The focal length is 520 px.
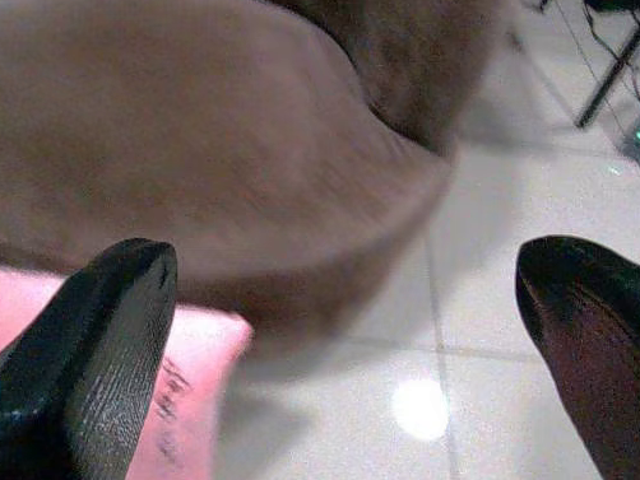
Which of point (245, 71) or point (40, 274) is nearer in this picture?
point (40, 274)

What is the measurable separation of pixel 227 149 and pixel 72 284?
493 mm

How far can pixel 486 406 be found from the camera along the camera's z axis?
856 millimetres

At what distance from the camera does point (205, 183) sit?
1.739 feet

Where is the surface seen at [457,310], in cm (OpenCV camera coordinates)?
(24.8, 12.7, 95.4)

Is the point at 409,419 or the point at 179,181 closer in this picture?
the point at 179,181

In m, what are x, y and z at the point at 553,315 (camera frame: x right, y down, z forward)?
(0.041, 0.013, 0.092)

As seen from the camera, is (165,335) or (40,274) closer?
(165,335)

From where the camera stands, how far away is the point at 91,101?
555 millimetres

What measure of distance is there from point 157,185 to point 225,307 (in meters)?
0.148

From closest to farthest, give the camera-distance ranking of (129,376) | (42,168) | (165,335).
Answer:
(129,376), (165,335), (42,168)

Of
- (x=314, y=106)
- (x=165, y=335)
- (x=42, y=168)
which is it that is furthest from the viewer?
(x=314, y=106)

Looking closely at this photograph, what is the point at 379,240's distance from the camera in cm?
58.9

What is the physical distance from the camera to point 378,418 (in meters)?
0.822

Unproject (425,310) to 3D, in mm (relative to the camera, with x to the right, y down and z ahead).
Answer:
(188, 126, 946)

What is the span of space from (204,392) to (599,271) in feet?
1.547

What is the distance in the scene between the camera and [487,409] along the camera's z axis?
0.853 metres

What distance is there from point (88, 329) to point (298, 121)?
56.0 centimetres

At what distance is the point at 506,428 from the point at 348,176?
0.521 metres

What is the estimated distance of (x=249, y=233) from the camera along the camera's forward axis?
0.527 m

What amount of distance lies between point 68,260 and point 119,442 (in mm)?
488

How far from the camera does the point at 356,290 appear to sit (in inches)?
26.15

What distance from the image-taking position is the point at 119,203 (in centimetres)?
50.9
